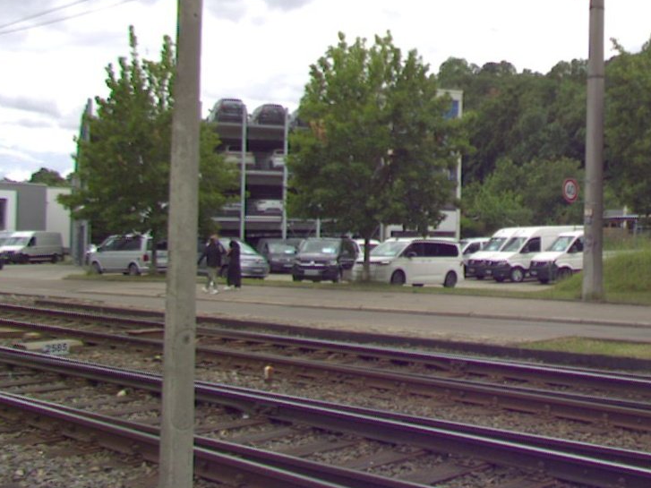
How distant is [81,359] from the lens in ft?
41.0

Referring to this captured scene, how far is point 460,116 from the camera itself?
98.8ft

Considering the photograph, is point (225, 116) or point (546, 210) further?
point (546, 210)

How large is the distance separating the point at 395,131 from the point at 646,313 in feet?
38.5

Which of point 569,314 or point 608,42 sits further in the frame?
point 608,42

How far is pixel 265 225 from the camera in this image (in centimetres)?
5501

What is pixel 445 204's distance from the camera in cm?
3052

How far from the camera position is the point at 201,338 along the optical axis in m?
14.5

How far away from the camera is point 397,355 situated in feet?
37.1

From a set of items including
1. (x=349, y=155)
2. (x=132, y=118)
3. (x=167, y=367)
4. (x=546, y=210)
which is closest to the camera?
(x=167, y=367)

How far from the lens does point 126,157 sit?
36.6 meters

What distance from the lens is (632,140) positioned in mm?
21921

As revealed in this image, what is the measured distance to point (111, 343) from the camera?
13.6m

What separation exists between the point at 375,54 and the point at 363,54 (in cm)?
155

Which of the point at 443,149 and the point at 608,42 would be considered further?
the point at 443,149

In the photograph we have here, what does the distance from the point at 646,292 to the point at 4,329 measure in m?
17.4

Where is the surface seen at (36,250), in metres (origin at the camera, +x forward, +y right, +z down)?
(75.60, -22.04, 0.41)

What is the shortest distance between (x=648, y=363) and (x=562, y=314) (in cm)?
1072

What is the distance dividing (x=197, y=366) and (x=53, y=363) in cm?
163

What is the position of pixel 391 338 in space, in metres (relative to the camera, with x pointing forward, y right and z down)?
(12.71, 0.96, 1.30)

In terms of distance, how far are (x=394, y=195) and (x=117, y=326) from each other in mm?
13058

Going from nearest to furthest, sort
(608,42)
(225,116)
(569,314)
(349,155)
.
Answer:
(569,314) → (608,42) → (349,155) → (225,116)

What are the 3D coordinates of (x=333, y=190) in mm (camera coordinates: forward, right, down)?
(28351, 342, -1632)
